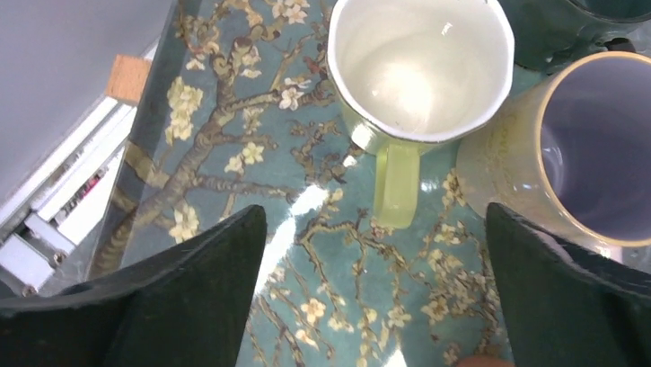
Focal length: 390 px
Query: Scanning this image right to left, as in Arabic, would you reach the cream mug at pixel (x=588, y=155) after or before the centre?
1) before
2) after
Result: 1) before
Query: After a top-bottom mirror of this image, would the cream mug sit in the right or left half?
1) left
2) right
Result: 2) right
